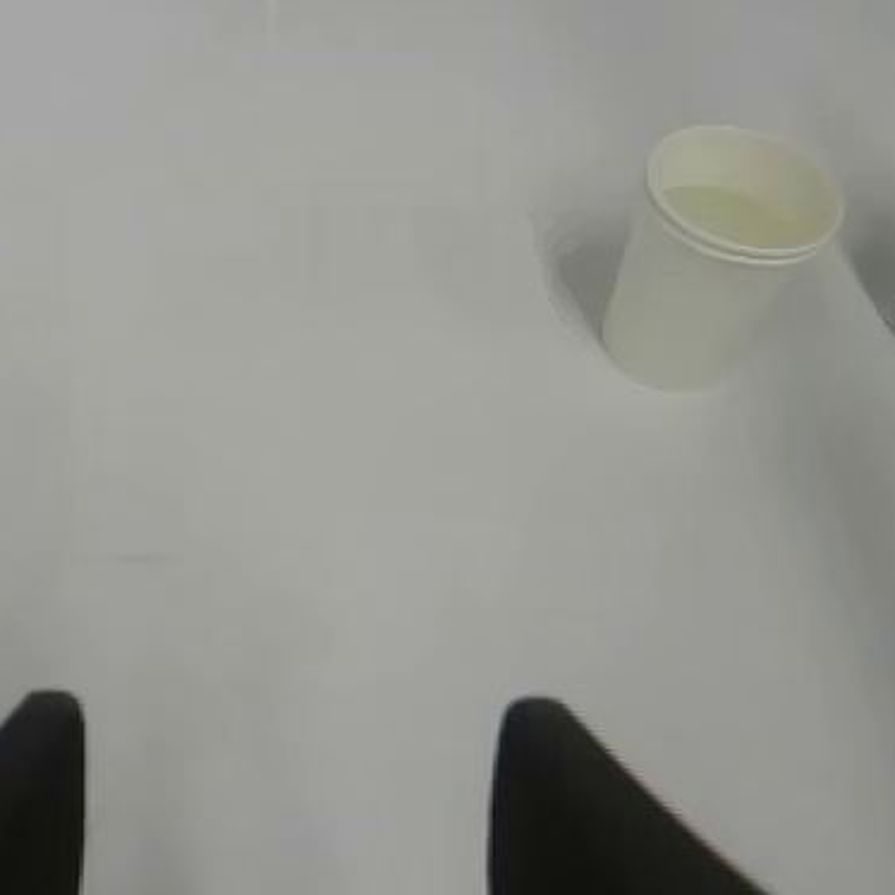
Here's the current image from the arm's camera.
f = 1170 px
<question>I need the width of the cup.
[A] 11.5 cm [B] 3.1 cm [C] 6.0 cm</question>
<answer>[C] 6.0 cm</answer>
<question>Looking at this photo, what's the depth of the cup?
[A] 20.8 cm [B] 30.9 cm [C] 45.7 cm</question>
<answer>[C] 45.7 cm</answer>
